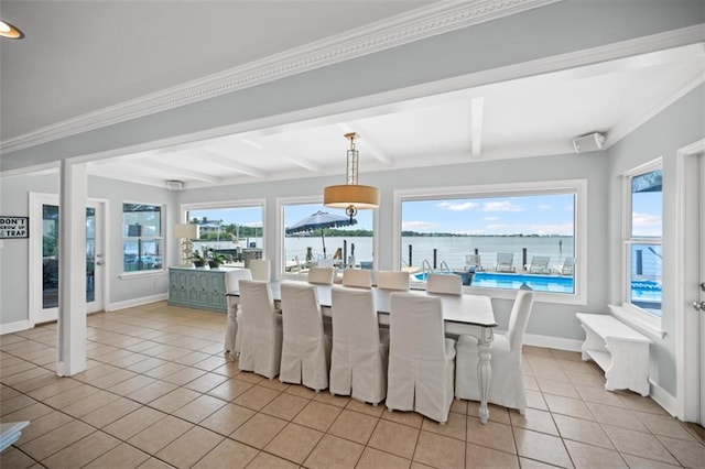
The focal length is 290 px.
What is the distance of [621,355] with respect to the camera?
270cm

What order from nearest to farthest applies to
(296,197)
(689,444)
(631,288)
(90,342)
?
(689,444), (631,288), (90,342), (296,197)

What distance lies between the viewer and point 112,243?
5621 mm

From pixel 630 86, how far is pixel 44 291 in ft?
26.0

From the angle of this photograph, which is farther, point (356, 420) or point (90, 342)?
point (90, 342)

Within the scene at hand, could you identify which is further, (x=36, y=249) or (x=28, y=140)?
(x=36, y=249)

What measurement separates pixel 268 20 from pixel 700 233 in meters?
3.41

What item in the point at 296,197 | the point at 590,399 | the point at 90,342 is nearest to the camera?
the point at 590,399

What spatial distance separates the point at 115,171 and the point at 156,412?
4.72 m

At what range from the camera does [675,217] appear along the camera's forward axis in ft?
7.73

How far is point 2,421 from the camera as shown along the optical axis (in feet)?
7.50

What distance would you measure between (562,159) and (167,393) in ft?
16.9

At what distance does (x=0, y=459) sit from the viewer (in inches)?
74.8

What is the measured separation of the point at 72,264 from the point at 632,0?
467cm

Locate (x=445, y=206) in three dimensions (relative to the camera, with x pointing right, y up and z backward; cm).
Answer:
(147, 44, -459)

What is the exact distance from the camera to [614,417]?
2334mm

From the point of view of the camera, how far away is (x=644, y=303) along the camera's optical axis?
303 centimetres

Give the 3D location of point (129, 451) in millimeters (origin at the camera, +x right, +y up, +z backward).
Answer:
(-1496, -1459, -1953)

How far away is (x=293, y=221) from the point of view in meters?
5.72

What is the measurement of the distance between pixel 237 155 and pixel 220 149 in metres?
0.37

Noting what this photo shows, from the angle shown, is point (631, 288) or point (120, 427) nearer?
point (120, 427)

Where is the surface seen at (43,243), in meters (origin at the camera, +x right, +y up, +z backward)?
(-4.99, -0.15, -4.70)

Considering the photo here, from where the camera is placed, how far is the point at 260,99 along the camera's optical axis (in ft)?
6.96
